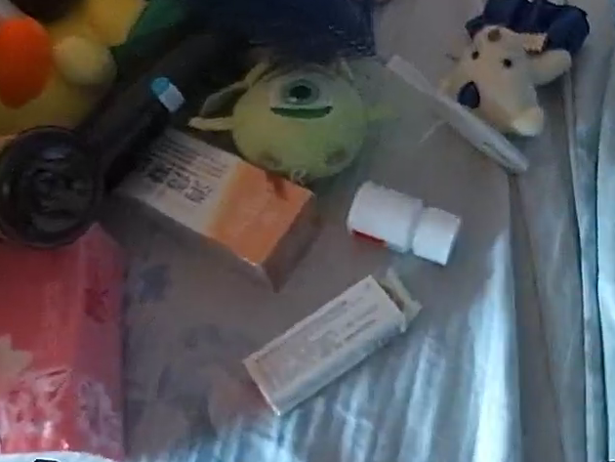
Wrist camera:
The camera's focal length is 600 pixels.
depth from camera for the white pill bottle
Approximately 27.6 cm.

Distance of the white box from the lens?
26.2 cm.

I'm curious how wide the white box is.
3.0 cm

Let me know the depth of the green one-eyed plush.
The depth is 27.1 cm.

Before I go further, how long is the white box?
About 8.1 cm, I think.

